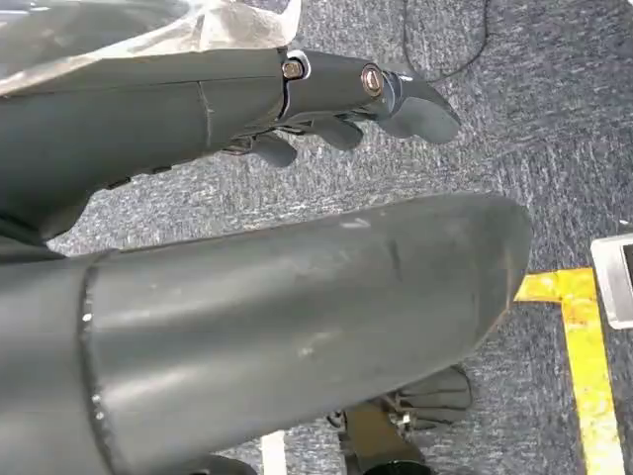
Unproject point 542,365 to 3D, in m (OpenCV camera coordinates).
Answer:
(0.294, 0.167, 0.532)

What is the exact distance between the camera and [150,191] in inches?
32.74

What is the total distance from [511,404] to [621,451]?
131 mm

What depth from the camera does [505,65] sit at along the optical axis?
0.578 metres

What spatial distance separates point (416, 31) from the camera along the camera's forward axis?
25.03 inches

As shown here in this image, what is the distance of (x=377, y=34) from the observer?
661 mm

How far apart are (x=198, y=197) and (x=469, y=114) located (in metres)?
0.485

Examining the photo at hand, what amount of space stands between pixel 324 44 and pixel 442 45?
19.5 cm

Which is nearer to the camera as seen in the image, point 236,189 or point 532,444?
point 532,444

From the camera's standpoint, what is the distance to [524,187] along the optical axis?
1.828 ft

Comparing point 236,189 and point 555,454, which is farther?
point 236,189

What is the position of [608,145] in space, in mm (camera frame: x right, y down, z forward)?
(374, -117, 518)

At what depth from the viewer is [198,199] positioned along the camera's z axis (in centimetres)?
78.7

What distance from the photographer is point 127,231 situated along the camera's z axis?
849 millimetres

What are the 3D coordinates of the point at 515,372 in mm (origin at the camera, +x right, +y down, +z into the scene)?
(265, 180, 546)

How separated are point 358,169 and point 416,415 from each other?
371 millimetres

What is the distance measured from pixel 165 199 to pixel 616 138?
733mm

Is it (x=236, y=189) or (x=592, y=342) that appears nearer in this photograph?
(x=592, y=342)

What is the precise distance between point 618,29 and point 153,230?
80.3 cm

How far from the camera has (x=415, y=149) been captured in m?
0.627

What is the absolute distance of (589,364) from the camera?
50.9cm
